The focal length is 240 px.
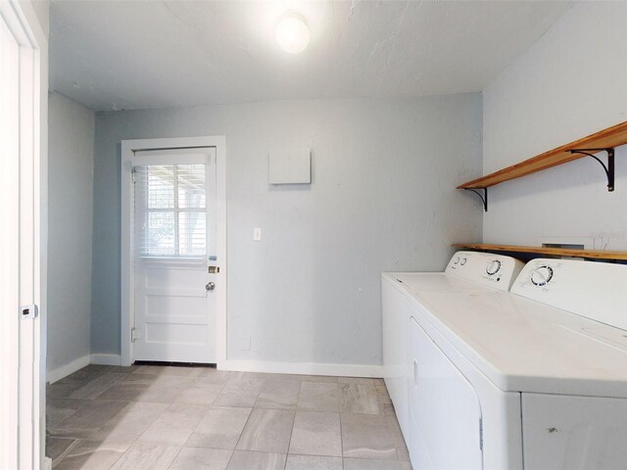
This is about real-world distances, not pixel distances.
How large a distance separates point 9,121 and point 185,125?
1.20m

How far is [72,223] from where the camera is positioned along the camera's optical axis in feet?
6.54

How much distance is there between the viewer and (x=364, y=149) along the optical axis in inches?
77.4

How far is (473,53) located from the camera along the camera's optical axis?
1485mm

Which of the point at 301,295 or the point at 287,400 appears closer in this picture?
the point at 287,400

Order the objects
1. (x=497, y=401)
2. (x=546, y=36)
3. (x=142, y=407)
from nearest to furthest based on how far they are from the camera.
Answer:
(x=497, y=401)
(x=546, y=36)
(x=142, y=407)

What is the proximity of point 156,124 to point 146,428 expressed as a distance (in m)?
2.28

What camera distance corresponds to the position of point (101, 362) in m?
2.12

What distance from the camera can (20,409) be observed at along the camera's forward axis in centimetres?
103

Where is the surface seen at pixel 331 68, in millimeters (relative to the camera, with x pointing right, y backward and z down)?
(123, -1607, -1130)

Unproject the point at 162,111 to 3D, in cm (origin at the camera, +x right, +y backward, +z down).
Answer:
(-134, -211, -110)

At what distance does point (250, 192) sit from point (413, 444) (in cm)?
193

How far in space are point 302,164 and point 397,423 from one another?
1905mm

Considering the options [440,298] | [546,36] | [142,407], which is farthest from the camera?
[142,407]

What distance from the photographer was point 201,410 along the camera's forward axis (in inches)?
61.4

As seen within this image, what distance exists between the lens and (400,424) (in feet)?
4.56

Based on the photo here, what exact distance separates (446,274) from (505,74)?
145 cm

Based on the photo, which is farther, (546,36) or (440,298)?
(546,36)

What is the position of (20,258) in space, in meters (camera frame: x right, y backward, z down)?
(-1.26, -1.02, 0.10)

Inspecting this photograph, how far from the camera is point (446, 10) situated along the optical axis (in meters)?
1.20

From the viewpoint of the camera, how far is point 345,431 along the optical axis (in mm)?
1396

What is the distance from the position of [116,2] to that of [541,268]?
239 cm
